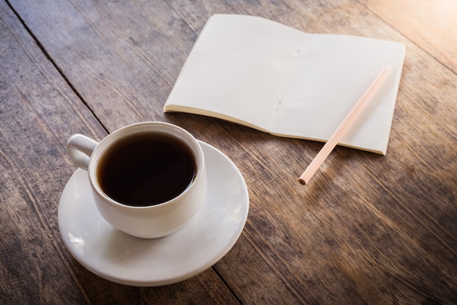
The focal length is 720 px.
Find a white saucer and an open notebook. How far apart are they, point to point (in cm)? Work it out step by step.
White saucer: pixel (160, 251), depth ~ 53.3 cm
Open notebook: pixel (288, 80), depth ~ 69.6 cm
Difference in the image plane ~ 17.9 cm
Depth difference = 69.6 - 53.3 = 16.3 cm
Total distance = sqrt(difference in the image plane**2 + depth difference**2) = sqrt(17.9**2 + 16.3**2) = 24.2 cm
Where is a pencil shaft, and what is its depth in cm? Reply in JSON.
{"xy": [344, 126], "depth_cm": 63.8}
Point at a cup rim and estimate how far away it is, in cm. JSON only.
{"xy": [130, 131], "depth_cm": 55.0}
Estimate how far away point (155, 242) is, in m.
0.539
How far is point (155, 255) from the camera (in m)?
0.530
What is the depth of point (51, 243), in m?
0.573
